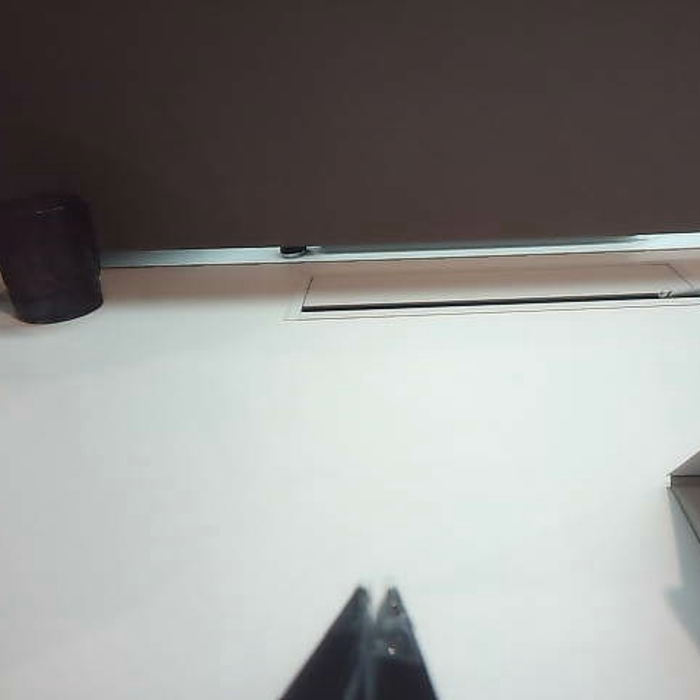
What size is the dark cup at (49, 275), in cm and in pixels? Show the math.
Physical span ≈ 10.5 cm
Edges: (32, 197), (59, 321)
Span in pixels = sqrt((59 - 32)^2 + (321 - 197)^2) = 127 px
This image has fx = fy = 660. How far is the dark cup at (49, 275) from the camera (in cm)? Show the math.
Depth = focal length * physical span / span in pixels = 660 * 10.5 / 127 = 54.6 cm
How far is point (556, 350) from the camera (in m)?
0.515
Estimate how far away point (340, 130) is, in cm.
63.5
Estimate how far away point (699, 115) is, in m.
0.646
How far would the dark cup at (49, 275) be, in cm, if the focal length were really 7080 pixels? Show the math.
Depth = focal length * physical span / span in pixels = 7080 * 10.5 / 127 = 585.4 cm
